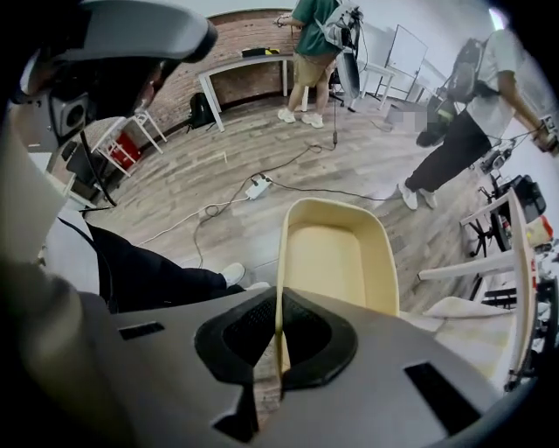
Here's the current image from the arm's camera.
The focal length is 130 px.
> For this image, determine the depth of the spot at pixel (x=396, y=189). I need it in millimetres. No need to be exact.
935
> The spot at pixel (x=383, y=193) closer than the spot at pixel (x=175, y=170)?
yes
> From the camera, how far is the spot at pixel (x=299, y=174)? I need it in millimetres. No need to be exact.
1018
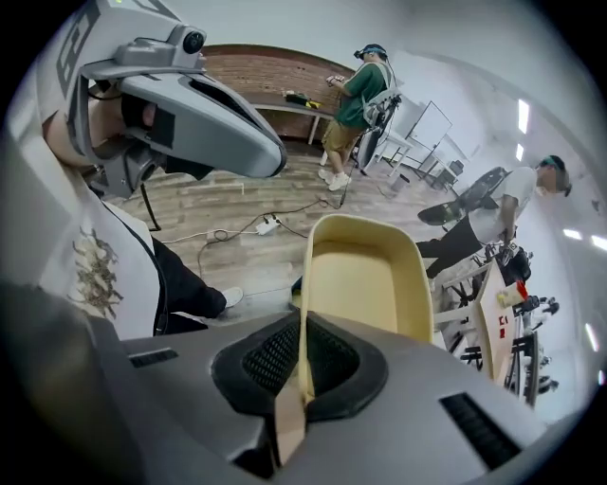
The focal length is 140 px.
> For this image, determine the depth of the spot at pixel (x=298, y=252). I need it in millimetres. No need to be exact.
1155
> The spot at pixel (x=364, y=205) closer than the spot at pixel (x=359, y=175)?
yes
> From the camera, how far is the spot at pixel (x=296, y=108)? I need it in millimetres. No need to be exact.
1168
